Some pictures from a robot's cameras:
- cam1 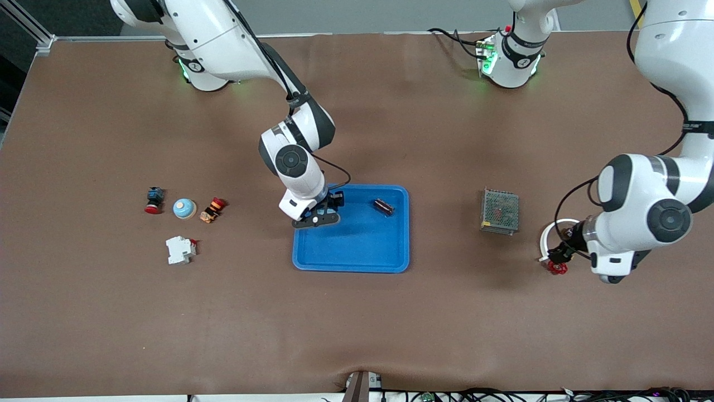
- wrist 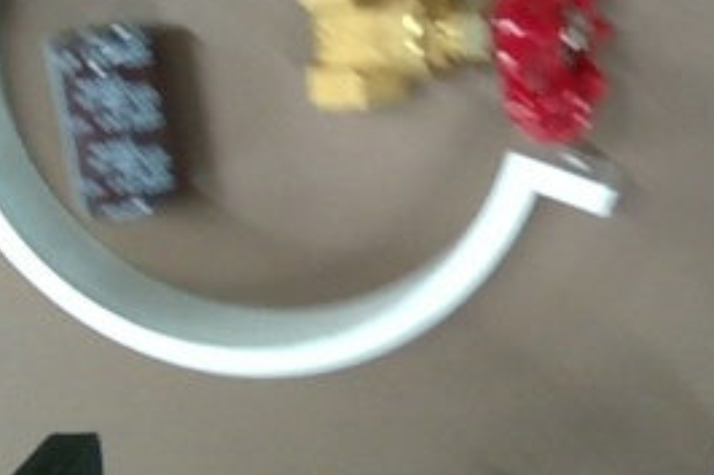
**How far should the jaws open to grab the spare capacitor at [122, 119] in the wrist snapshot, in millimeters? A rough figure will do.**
26 millimetres.

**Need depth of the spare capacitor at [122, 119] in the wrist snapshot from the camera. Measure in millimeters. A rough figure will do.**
258 millimetres.

